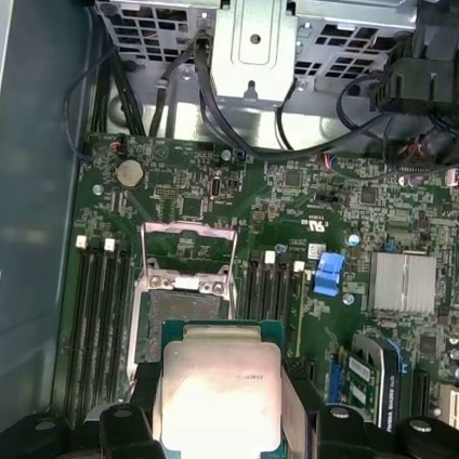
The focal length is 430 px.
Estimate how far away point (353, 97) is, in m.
0.346
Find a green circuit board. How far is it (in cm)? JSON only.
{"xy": [299, 208], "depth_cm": 32.4}
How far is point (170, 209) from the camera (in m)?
0.325
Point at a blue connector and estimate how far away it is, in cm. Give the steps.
Position in the image: (325, 284)
Endpoints: (324, 294), (331, 253)
Size in the image = sqrt((331 - 324)^2 + (294 - 253)^2) = 42 px
True size ≈ 3.1 cm
Distance from the camera = focal length * true size / size in the image = 430 * 3.1 / 42 = 31.7 cm
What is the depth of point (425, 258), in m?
0.313
